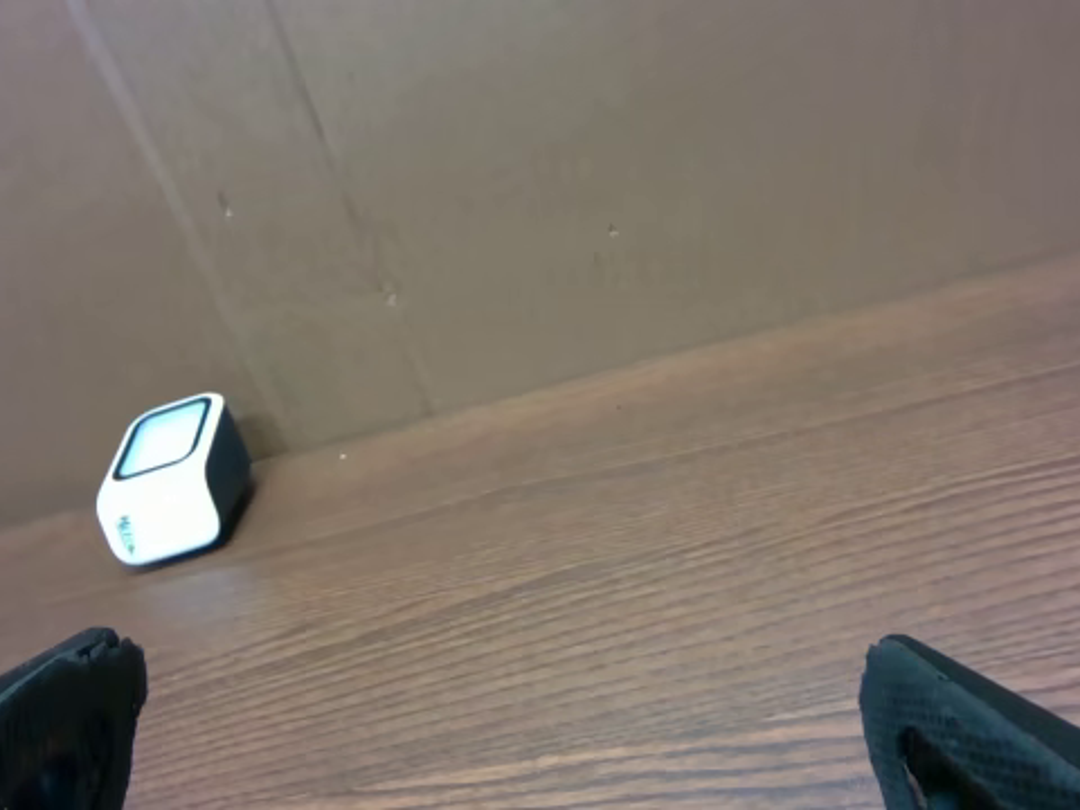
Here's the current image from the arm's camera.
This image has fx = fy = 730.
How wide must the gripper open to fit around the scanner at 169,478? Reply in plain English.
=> The scanner at 169,478: about 119 millimeters.
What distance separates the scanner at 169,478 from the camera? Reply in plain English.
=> About 543 millimeters.
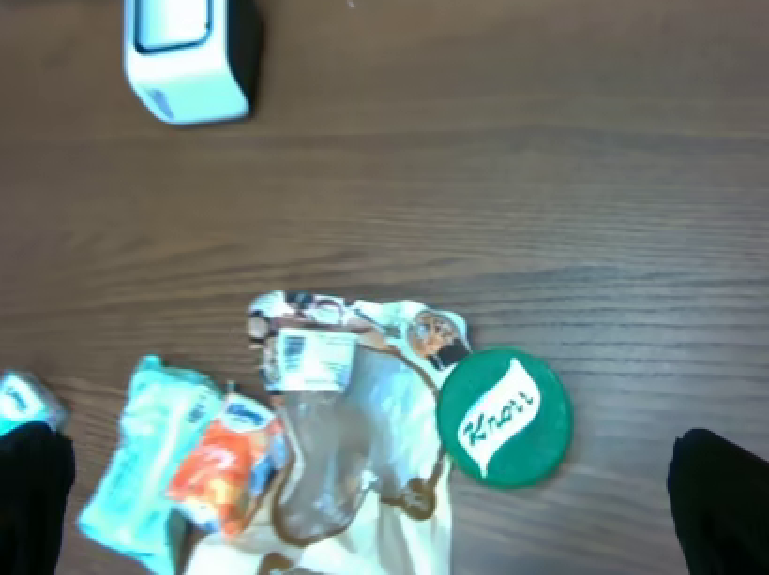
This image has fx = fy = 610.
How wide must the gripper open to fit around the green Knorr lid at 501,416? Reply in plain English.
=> The green Knorr lid at 501,416: about 64 millimeters.
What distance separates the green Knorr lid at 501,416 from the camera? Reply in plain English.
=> About 290 millimeters.
